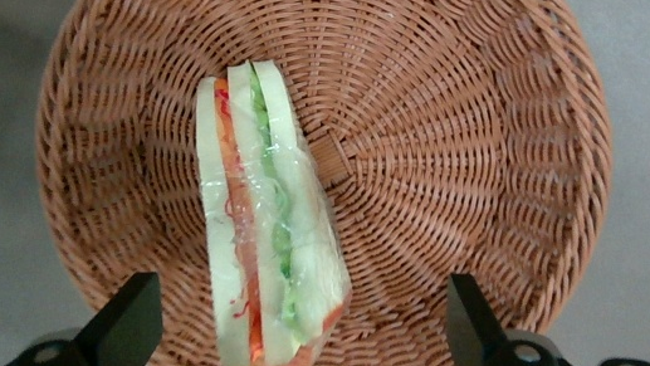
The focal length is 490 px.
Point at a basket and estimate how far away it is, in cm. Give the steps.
Position in the image: (467, 68)
Edge pixels: (37, 145), (610, 145)
Apparent size = 610 - 37 = 573 px
Actual size ≈ 29.0 cm
Distance = focal length · actual size / apparent size = 490 · 29.0 / 573 = 24.8 cm
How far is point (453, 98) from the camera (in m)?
0.28
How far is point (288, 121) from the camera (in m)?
0.25
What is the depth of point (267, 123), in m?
0.24
